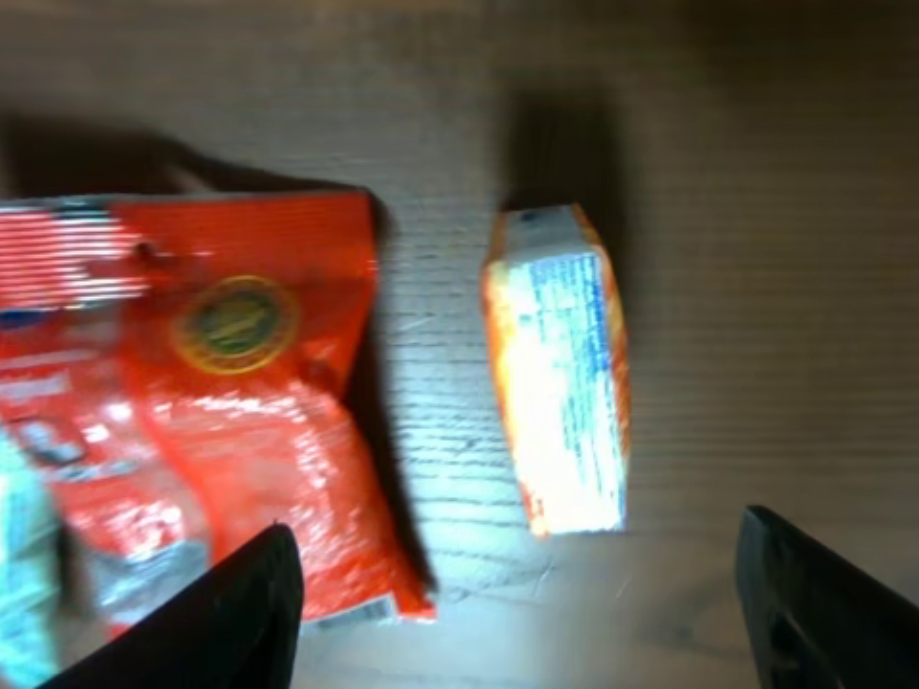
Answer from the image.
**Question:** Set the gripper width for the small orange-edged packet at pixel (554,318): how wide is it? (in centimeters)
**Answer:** I'd put it at 3.0 cm.

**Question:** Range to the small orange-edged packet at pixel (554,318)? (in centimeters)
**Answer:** Somewhere near 13.4 cm.

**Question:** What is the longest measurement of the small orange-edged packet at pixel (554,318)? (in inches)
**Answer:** It's about 3.3 in long.

